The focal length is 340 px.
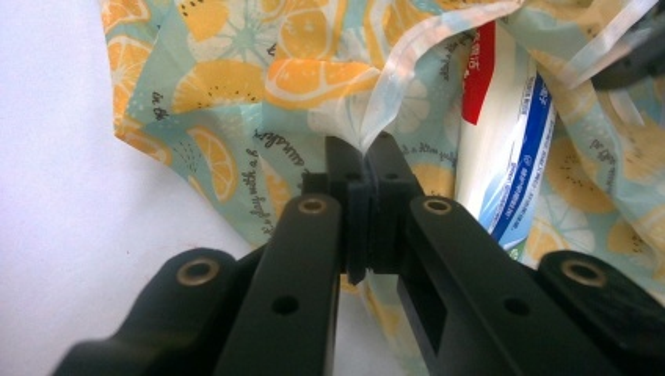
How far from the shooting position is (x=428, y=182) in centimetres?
15.7

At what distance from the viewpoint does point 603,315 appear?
54mm

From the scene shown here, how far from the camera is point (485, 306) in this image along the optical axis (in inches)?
2.11

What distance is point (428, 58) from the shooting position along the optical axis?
0.485 feet

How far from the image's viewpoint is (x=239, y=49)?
12.9cm

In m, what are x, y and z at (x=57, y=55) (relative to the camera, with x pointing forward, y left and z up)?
(0.187, 0.152, 0.073)

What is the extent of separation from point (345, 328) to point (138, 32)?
0.17 metres

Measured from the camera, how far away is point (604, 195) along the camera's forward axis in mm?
165

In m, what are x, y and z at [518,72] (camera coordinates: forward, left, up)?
(0.141, -0.078, 0.048)

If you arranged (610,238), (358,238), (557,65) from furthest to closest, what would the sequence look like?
1. (610,238)
2. (557,65)
3. (358,238)

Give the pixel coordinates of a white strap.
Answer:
[397,86]

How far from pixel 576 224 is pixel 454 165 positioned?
76 millimetres

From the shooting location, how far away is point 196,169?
151mm

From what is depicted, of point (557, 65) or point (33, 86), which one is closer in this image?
point (557, 65)

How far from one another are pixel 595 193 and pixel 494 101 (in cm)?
7.7

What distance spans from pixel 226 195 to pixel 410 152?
0.276 ft

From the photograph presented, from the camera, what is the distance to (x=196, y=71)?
0.13 meters

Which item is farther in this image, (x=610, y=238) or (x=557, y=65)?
(x=610, y=238)
